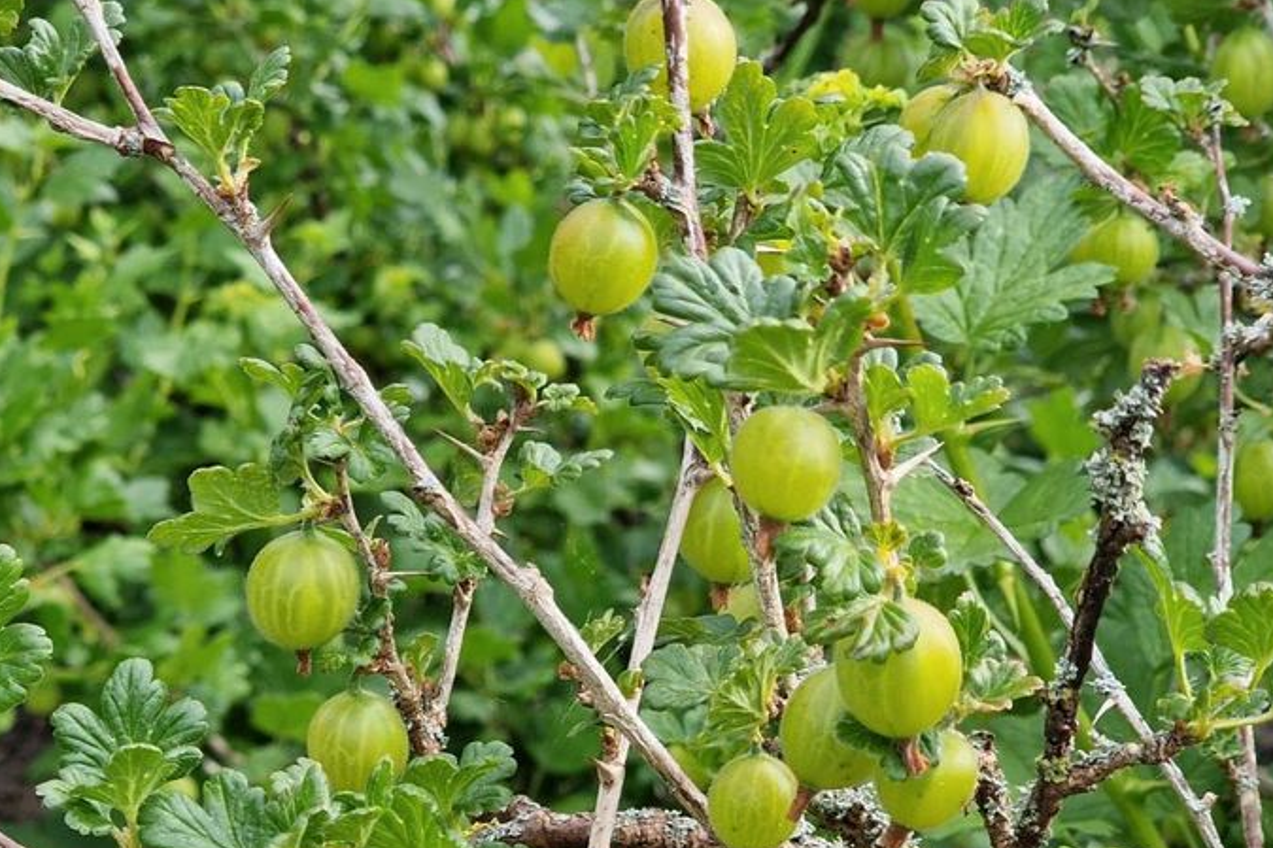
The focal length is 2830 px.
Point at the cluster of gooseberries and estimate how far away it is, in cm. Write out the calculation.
Pixel: (837, 690)
Edges: (758, 410), (898, 822)
Apparent size = sqrt((898 - 758)^2 + (822 - 410)^2) = 435 px
Physical size ≈ 6.3 cm
Depth = focal length * physical size / apparent size = 2830 * 6.3 / 435 = 41.0 cm
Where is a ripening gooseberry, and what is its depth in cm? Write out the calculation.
Pixel: (905, 678)
Edges: (858, 720), (952, 633)
Apparent size = sqrt((952 - 858)^2 + (720 - 633)^2) = 128 px
Physical size ≈ 1.8 cm
Depth = focal length * physical size / apparent size = 2830 * 1.8 / 128 = 39.8 cm
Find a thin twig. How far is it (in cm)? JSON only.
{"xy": [1224, 567], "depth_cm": 49.2}
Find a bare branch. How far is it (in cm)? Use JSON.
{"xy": [1086, 612], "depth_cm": 40.6}
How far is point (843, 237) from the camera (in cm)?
40.0
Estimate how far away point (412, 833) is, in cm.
44.1
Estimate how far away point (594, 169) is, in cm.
44.2
